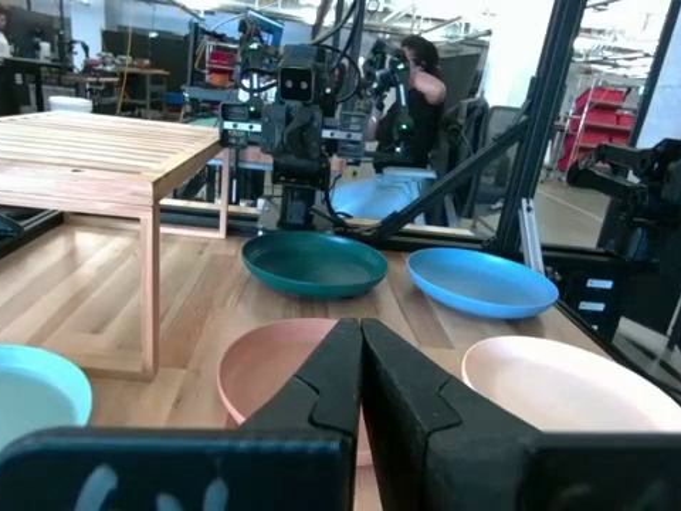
[request] What advance is still needed to bring the fingertips level with the pink plate near column 267, row 354, in millimeters? Digits only.
[reply] 284
[request] Is moving up or moving down in the wrist cam view what aims the gripper at the pink plate near column 267, row 354?
[reply] down
[request] Do I correct left or right to get aligned with the pink plate near column 267, row 354?
[reply] left
